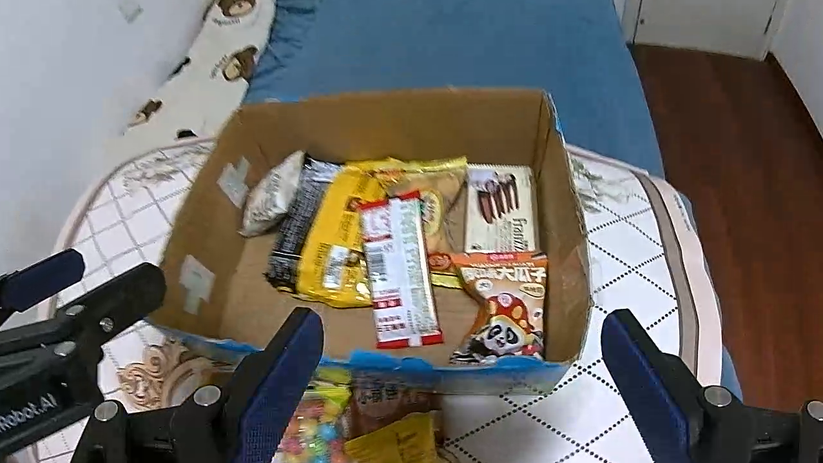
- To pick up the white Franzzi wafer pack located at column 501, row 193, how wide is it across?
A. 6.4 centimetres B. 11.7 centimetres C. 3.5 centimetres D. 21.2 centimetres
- A. 6.4 centimetres
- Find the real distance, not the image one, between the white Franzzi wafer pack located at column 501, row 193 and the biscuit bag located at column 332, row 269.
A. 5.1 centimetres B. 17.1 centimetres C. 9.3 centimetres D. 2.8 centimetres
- B. 17.1 centimetres
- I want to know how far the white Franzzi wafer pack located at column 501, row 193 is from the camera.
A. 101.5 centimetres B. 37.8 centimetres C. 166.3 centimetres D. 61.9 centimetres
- B. 37.8 centimetres
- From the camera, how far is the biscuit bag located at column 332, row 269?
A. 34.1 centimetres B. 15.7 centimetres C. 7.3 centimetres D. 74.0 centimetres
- A. 34.1 centimetres
